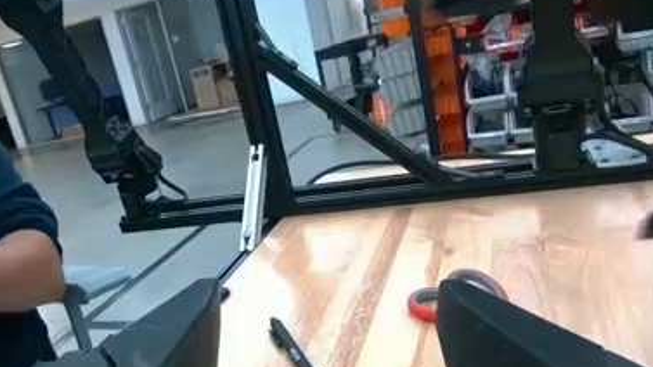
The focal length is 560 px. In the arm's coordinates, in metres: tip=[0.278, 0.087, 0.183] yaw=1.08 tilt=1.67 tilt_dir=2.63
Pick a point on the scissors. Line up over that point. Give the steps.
Scissors: pixel (423, 298)
Spot straight below the gripper: below the picture
Gap right in the picture ≈ 0.078 m
Gap up in the picture ≈ 0.341 m
Picture right, in the arm's axes = (cos(yaw), sin(yaw)) = (cos(1.08), sin(1.08)) = (0.471, 0.882)
Picture up, in the arm's axes = (-sin(yaw), cos(yaw)) = (-0.882, 0.471)
Move = gap right · picture right + gap up · picture up = 0.078 · (0.471, 0.882) + 0.341 · (-0.882, 0.471) = (-0.264, 0.229) m
New position = tip + move = (0.278, 0.087) + (-0.264, 0.229) = (0.014, 0.316) m
Length of the move = √((-0.264)² + 0.229²) = 0.349 m
Lined up already (within 0.02 m)? 0.349 ≥ 0.02, so no
